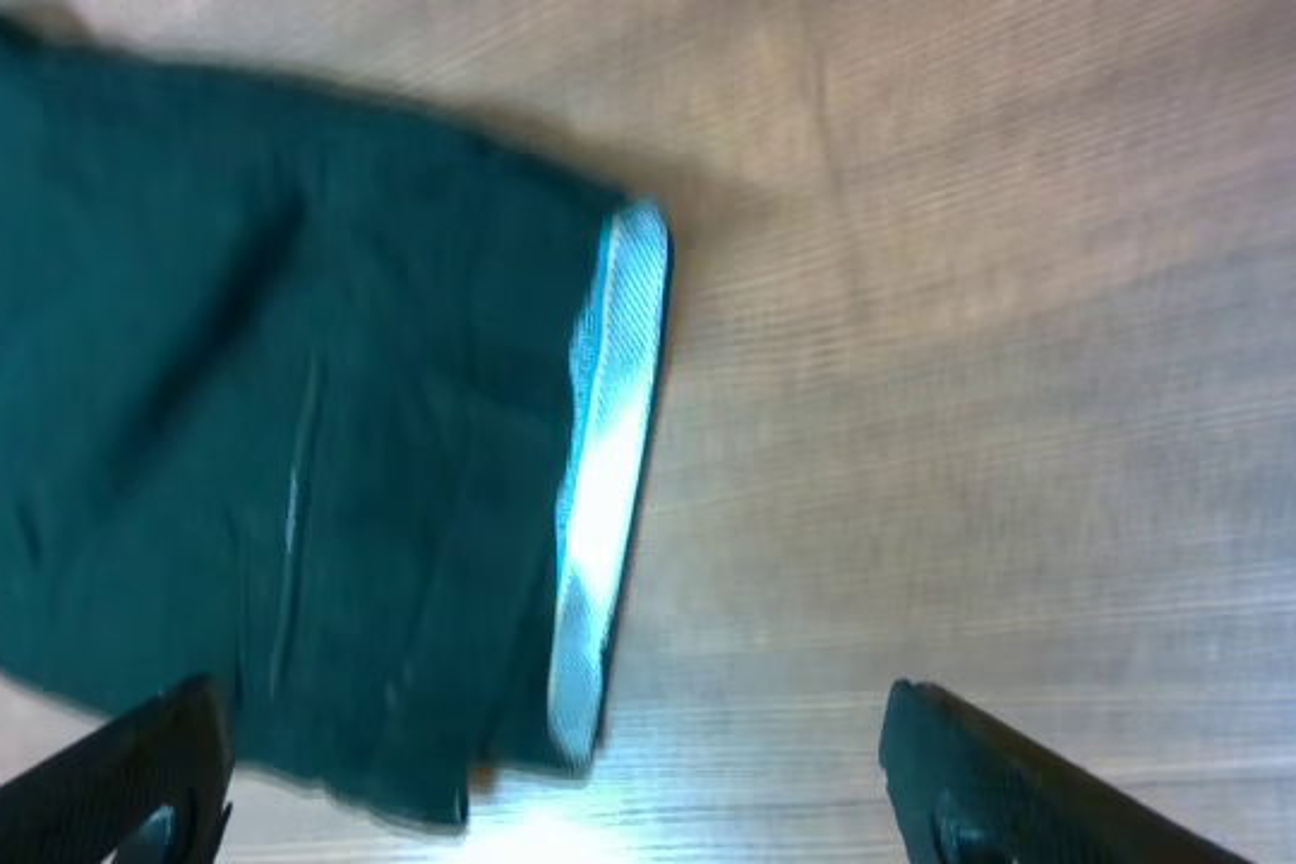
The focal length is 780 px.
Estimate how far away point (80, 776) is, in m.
0.066
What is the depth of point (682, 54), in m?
0.232
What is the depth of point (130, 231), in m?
0.308
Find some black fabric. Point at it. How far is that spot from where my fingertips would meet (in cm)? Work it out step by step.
Where the fingertips would meet: at (571, 715), depth ~ 9.5 cm
Black fabric: at (200, 286), depth ~ 29.8 cm
Forward = object depth - fingertip depth = 29.8 - 9.5 = 20.3 cm
Right of the fingertips ~ -14.3 cm
Down from the fingertips ~ -9.0 cm
Distance = sqrt(forward**2 + right**2 + down**2) = sqrt(20.3**2 + (-14.3)**2 + (-9.0)**2) = 26.4 cm
